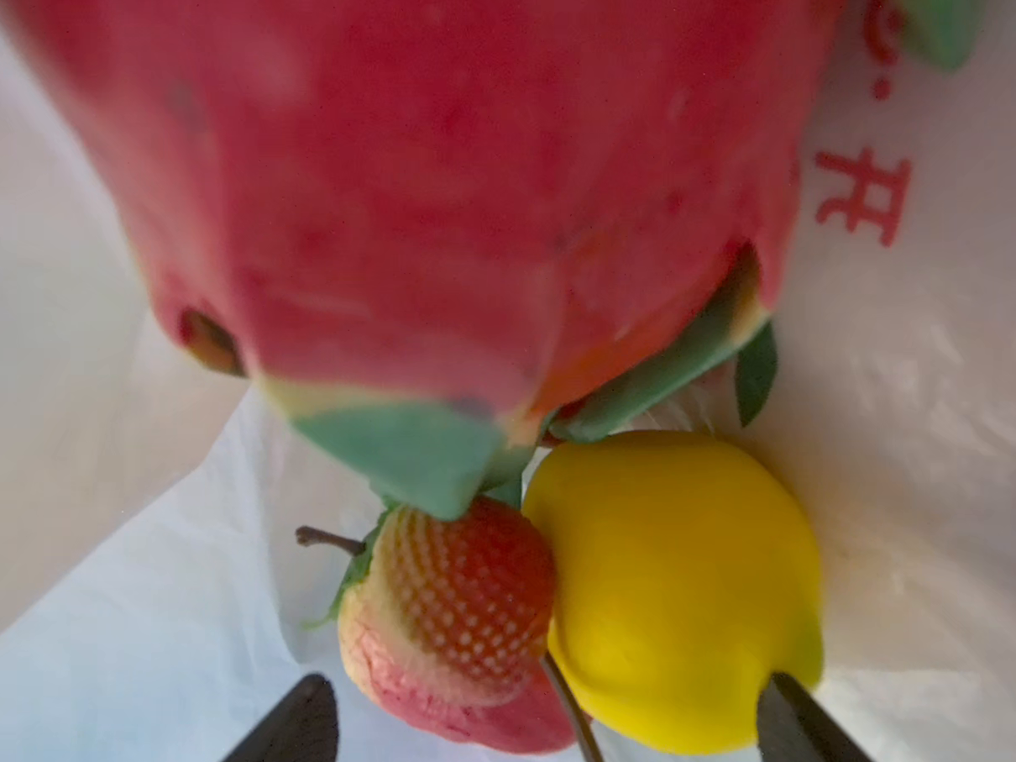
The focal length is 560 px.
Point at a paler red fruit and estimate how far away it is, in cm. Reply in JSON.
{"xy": [446, 613], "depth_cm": 9.8}
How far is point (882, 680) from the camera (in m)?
0.114
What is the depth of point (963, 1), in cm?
6.1
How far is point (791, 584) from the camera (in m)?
0.099
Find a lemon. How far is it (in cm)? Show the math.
Position in the image: (681, 536)
Opposite edges: (554, 614), (818, 564)
Apparent span = sqrt((818 - 554)^2 + (614 - 564)^2) = 269 px
True span: about 4.9 cm
Depth = focal length * true span / apparent span = 560 * 4.9 / 269 = 10.2 cm
